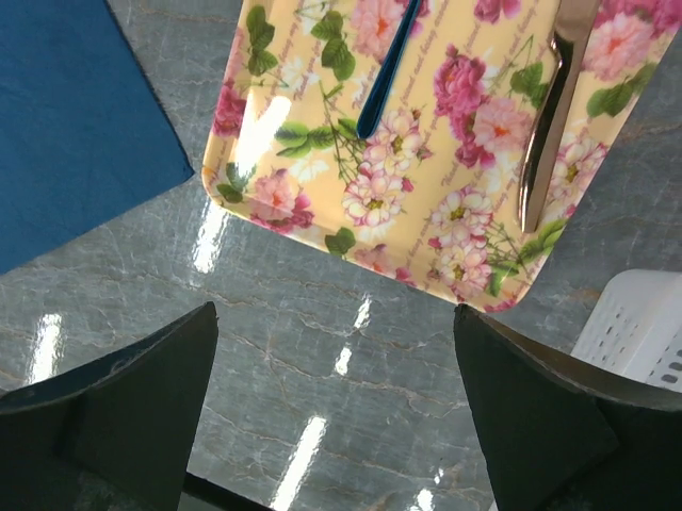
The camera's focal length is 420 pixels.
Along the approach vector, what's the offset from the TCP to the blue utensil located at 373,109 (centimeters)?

14.3 cm

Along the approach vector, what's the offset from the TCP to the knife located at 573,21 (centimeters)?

15.4 cm

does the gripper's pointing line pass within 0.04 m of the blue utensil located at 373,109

yes

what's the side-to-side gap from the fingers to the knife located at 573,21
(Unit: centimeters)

12.7 cm right

